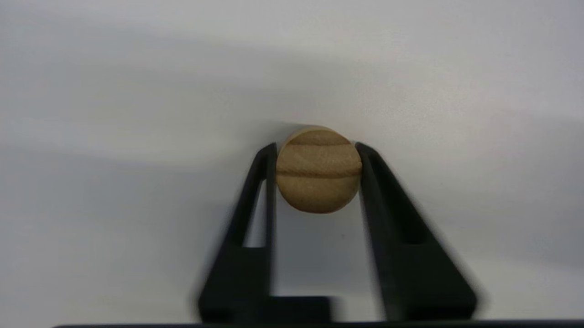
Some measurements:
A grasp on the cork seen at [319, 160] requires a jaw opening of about 30 mm.
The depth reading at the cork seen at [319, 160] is 104 mm.
